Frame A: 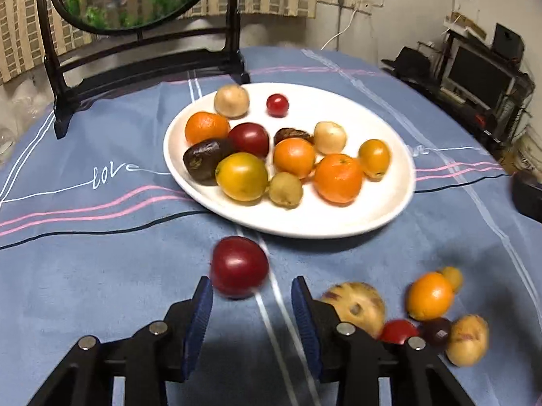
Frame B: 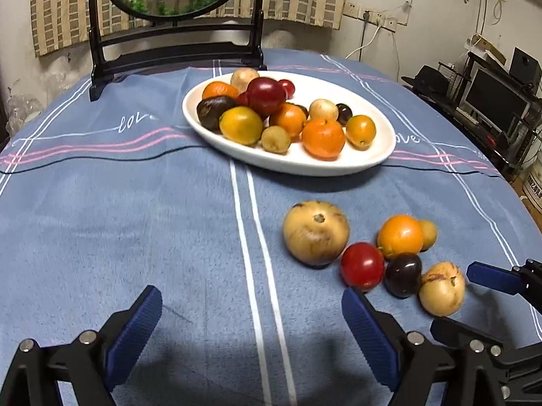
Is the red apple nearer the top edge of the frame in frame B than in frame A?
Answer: yes
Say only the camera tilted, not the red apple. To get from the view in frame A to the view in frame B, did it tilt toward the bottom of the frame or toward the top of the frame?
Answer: toward the bottom of the frame
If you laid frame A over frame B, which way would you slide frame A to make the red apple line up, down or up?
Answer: up
